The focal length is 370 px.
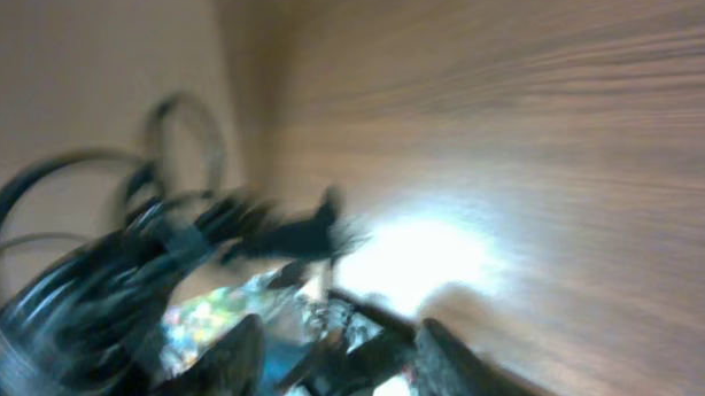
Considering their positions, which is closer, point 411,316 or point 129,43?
point 411,316

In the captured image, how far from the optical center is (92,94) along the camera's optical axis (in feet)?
2.480

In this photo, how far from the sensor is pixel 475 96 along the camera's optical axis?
0.383 meters

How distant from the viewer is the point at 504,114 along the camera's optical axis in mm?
362

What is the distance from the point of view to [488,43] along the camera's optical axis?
358 millimetres

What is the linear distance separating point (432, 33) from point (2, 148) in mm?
801

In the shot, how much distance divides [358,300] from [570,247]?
397 mm

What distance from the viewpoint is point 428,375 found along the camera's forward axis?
0.083 m

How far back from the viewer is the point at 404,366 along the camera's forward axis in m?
0.532

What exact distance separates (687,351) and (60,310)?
0.433m

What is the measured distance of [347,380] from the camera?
0.470 meters

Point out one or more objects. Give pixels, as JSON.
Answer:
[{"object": "cables", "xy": [84, 293]}]

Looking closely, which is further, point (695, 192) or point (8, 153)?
point (8, 153)

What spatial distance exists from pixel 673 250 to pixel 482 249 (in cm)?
16.9

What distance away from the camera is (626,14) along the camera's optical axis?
27.1 centimetres

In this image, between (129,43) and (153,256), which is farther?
(129,43)

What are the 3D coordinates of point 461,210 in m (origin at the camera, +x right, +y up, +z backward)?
(0.125, -0.015, -0.432)

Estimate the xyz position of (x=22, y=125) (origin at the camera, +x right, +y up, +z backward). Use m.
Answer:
(-0.636, 0.139, -0.696)
